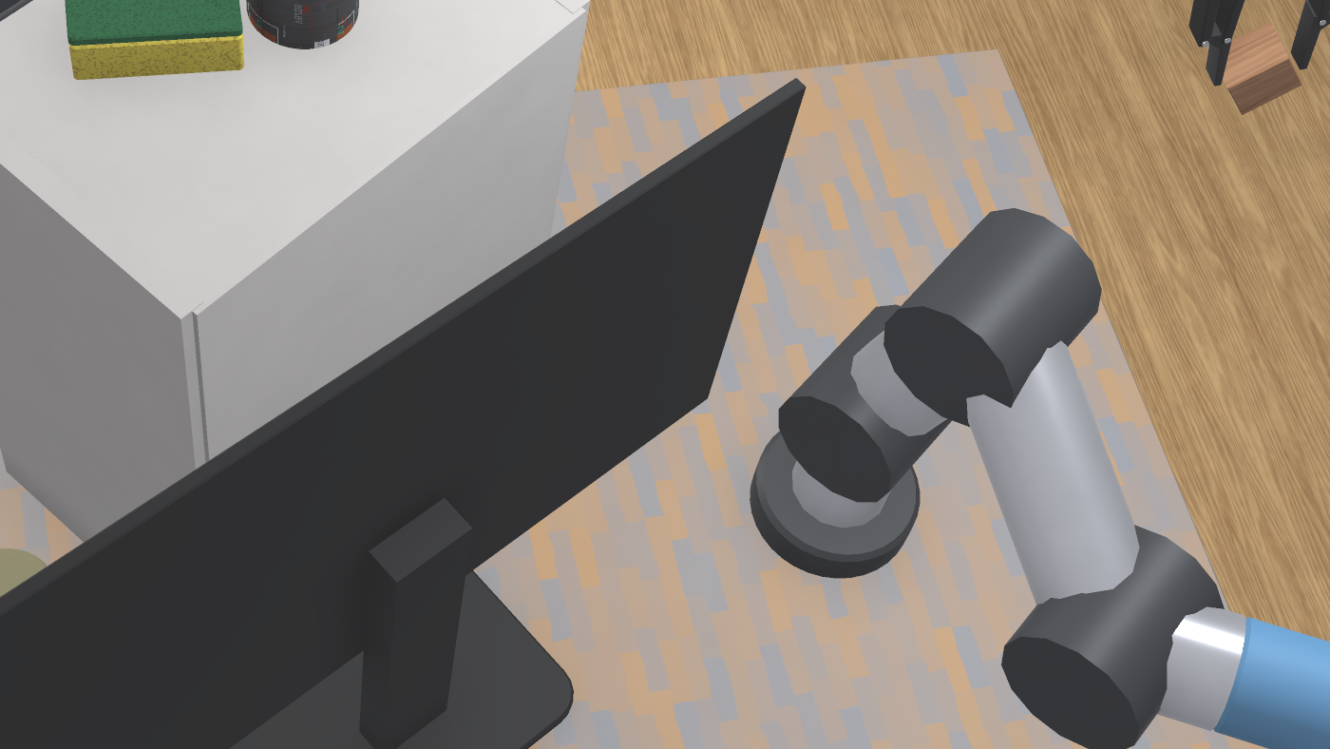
Input: What depth does the camera see the point at (159, 227) at, in feet?
Output: 3.5 ft
Input: From the camera's point of view, is the block located at (1259, 68) or the monitor located at (393, 500) farther away?
Output: the block
Input: What is the distance between the camera and the point at (1253, 582), in feet?
Output: 8.5 ft
